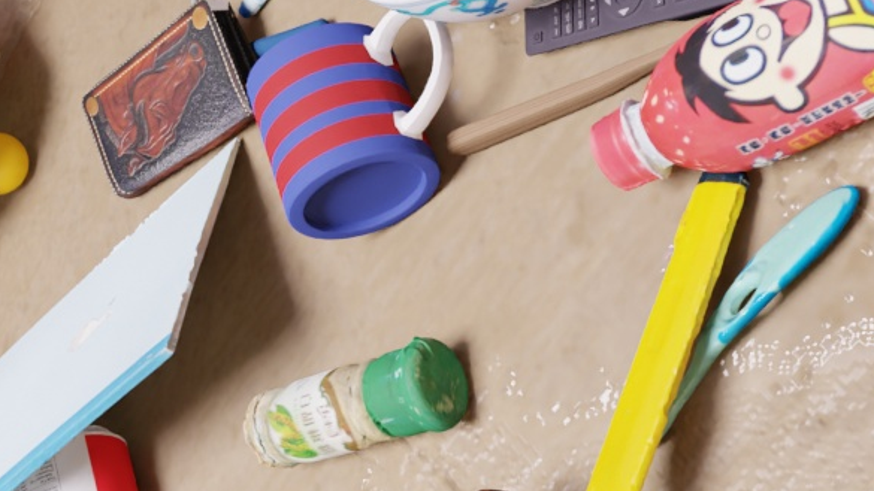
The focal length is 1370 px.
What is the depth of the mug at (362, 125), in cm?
64.6
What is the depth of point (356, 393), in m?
0.612
